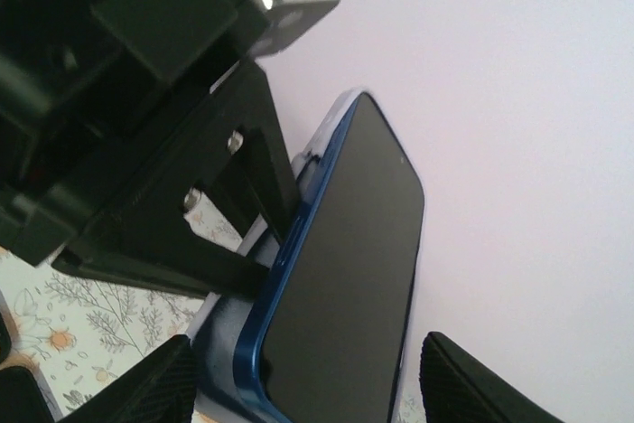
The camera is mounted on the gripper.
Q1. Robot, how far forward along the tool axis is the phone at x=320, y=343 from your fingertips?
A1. 9 mm

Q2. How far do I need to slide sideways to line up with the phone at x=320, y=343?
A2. right by 2 mm

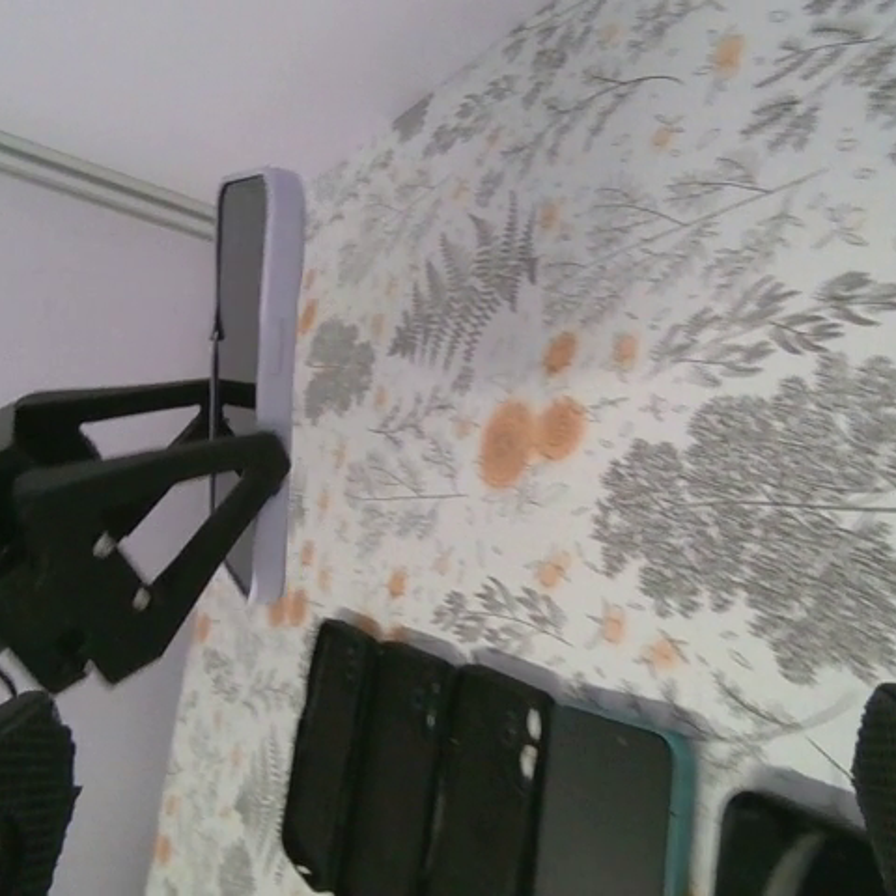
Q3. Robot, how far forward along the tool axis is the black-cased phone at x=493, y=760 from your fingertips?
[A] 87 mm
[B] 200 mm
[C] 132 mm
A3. [B] 200 mm

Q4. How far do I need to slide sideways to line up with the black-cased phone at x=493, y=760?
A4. right by 10 mm

